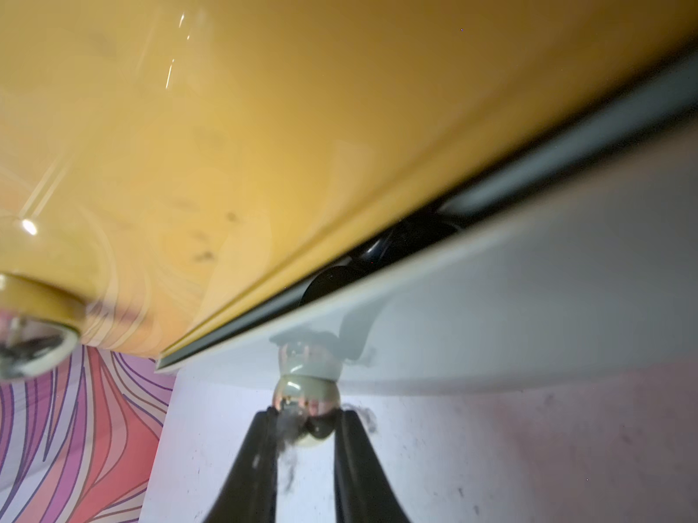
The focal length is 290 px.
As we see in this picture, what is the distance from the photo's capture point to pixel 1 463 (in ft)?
1.36

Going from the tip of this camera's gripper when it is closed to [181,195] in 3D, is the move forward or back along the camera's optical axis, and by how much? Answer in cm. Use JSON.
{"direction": "back", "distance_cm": 5.1}

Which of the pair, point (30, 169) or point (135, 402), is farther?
point (135, 402)

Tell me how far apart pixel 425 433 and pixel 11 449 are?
0.72 meters

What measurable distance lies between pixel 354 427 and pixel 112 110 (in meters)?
0.09

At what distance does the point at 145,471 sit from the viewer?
0.53m

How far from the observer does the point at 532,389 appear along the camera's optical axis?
0.11 metres

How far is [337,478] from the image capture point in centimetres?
7.8

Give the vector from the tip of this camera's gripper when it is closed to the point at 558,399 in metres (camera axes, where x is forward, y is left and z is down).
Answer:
(0.007, -0.076, -0.010)

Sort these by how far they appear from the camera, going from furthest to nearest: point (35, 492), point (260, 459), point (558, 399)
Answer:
point (35, 492) → point (558, 399) → point (260, 459)

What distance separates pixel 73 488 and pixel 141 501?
119mm

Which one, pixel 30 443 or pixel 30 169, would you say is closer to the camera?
pixel 30 169

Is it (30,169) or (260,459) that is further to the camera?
(260,459)

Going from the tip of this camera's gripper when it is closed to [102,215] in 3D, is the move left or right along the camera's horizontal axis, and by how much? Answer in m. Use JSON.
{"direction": "left", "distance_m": 0.031}

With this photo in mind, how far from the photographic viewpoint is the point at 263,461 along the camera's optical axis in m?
0.07

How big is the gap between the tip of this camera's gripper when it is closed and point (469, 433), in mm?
62

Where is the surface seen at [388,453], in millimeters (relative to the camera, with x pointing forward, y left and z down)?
(140, -17, 83)

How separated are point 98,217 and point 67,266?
0.82 inches

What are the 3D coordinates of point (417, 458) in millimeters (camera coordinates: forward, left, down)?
(129, -28, 78)

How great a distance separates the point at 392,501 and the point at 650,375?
77 mm

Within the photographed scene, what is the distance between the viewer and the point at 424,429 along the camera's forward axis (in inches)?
5.16

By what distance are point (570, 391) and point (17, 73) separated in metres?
0.14

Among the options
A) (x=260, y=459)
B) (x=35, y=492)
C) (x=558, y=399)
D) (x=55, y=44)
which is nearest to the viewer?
(x=55, y=44)

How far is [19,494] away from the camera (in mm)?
420

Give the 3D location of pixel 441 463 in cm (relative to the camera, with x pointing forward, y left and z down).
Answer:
(12.1, -3.5, 7.4)

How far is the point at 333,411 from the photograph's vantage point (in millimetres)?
89

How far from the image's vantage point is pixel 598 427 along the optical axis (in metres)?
0.09
